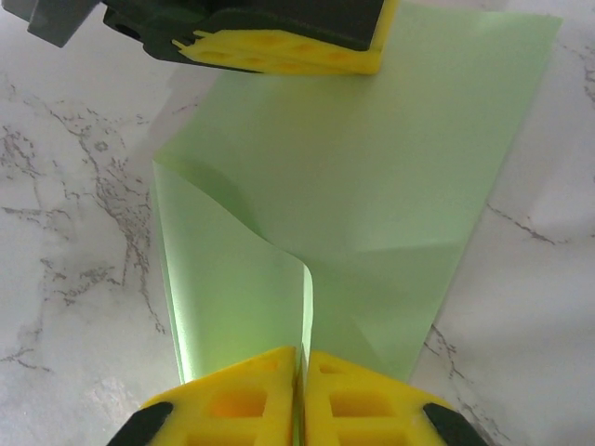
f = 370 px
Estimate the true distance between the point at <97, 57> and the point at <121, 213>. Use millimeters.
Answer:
72 millimetres
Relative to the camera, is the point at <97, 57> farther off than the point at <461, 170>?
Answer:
Yep
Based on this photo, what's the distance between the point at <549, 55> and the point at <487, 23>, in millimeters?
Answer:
22 millimetres
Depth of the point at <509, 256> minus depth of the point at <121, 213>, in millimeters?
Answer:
-25 millimetres
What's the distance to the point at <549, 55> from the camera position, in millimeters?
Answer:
112 millimetres
